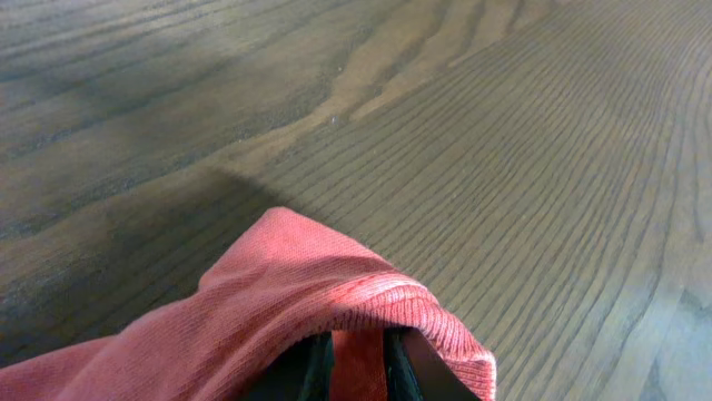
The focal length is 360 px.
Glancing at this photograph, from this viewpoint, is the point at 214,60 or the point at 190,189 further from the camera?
the point at 214,60

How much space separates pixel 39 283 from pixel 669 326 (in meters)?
0.273

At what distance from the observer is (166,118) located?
0.452ft

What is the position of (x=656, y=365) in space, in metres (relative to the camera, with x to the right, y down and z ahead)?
(0.145, 0.080, 0.174)

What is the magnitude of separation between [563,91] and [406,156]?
5.43 inches

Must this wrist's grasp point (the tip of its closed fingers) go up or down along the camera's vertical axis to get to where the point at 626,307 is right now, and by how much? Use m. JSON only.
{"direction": "down", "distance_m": 0.021}

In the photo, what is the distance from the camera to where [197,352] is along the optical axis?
85mm

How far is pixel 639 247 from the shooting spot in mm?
202

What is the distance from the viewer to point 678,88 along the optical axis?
11.51 inches

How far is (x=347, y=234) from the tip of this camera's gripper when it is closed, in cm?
5.4

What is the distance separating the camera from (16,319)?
10.1cm

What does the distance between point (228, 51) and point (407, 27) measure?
103mm

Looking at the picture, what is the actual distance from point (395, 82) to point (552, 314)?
134 mm

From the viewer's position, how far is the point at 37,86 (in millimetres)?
126

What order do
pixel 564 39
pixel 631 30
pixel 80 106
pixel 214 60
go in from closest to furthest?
pixel 80 106
pixel 214 60
pixel 564 39
pixel 631 30

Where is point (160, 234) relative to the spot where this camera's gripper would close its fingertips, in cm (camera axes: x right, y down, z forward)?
(-6.6, -2.2, 2.7)

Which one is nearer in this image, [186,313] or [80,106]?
[186,313]

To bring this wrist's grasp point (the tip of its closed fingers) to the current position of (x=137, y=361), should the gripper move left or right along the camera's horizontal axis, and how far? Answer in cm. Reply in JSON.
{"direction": "left", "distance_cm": 5.5}

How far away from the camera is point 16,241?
0.108m

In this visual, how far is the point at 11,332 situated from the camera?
0.328 ft

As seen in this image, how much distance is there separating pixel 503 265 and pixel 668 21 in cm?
34.4

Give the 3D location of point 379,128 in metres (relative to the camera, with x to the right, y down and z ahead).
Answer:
(0.010, -0.034, 0.171)

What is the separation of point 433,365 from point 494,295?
0.345 feet

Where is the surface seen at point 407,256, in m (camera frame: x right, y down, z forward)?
(0.020, 0.023, 0.151)

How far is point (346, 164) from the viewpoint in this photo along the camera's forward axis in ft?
0.516

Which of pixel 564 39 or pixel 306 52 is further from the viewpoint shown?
pixel 564 39

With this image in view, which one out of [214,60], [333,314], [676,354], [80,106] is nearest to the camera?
[333,314]
